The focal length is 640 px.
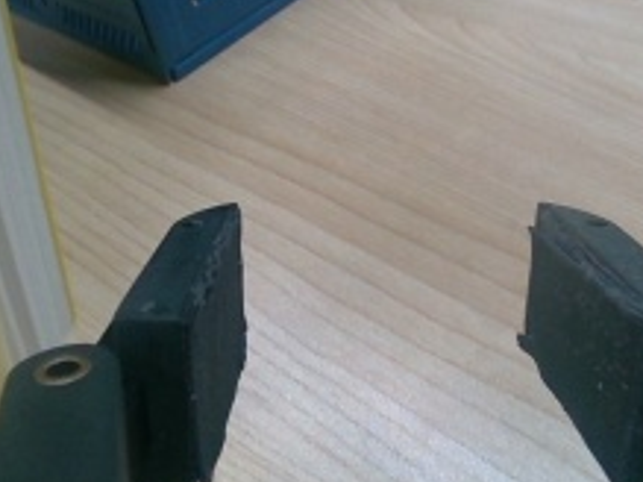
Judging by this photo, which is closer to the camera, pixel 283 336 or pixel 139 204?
pixel 283 336

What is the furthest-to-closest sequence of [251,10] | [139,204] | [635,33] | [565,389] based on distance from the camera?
[251,10] > [635,33] > [139,204] > [565,389]

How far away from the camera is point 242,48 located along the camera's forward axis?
0.906 ft

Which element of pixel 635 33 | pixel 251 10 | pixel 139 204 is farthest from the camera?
pixel 251 10

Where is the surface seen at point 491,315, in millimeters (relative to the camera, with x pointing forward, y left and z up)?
(170, -46, -20)

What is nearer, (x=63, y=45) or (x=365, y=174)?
(x=365, y=174)

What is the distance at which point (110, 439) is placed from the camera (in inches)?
2.25

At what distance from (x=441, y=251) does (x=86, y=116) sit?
0.518 feet

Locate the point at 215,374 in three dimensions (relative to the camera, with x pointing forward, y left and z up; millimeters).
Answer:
(82, 13, -17)

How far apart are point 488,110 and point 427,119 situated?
0.073ft

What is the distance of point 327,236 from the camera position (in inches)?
7.77

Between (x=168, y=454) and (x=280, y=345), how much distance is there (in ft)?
0.329

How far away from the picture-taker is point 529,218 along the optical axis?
0.190 meters

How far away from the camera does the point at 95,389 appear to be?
0.064 m

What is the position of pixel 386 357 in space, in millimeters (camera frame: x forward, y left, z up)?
(167, -17, -30)

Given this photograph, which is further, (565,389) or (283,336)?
(283,336)

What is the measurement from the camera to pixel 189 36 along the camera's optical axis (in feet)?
0.857

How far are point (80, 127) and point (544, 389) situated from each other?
0.196m

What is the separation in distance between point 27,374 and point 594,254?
6.7 centimetres

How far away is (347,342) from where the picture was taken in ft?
0.562

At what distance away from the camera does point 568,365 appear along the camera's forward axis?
0.085m

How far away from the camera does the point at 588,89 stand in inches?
8.87
